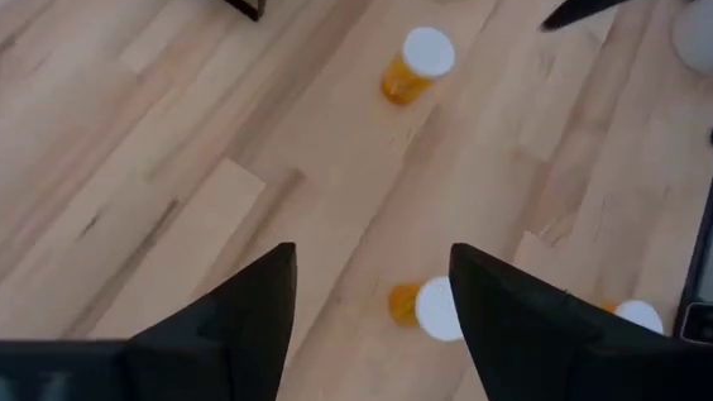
distance from the spot at pixel (578,287) to the spot at pixel (310,125), in cm?
30.8 cm.
The spot at pixel (659,377) is how far from the camera, in cm?
4.8 cm.
Need the farther of the spot at pixel (674,103) and the spot at pixel (578,287) from the camera.
The spot at pixel (674,103).
Say whether the spot at pixel (584,98) is located less than 20 cm from the camera that shot this.
No.
Which one is farther, camera-wise: the spot at pixel (310,125) or the spot at pixel (637,103)?
The spot at pixel (637,103).
